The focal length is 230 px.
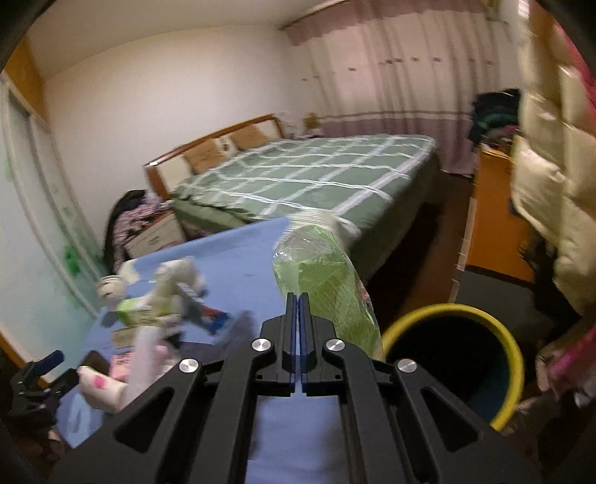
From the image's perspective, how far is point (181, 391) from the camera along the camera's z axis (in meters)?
0.054

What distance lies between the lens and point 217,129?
2439 mm

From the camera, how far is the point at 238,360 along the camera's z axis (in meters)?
0.070

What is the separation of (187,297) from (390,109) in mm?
3024

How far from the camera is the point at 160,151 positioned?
204.8cm

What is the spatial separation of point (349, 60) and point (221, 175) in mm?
2293

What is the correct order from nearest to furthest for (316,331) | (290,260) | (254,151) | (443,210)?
1. (316,331)
2. (290,260)
3. (443,210)
4. (254,151)

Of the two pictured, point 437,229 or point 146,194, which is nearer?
point 437,229

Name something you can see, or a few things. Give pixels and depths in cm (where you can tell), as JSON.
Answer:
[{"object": "crumpled green plastic bag", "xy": [327, 283], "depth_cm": 14.4}, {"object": "wooden cabinet", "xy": [495, 223]}, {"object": "yellow-rimmed bin", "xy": [514, 346]}]

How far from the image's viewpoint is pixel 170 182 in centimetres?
215.7

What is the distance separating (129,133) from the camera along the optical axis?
1736 millimetres

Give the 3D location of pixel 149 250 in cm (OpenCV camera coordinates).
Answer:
(-137.7, 6.0, 184.5)

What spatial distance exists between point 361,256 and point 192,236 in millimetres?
1555

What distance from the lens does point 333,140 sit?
7.593 ft

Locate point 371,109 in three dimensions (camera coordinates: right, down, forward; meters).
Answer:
(1.001, -1.768, 2.532)

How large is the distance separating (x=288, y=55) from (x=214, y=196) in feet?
9.488

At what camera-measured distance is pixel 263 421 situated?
191 mm

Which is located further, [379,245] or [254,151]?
[254,151]
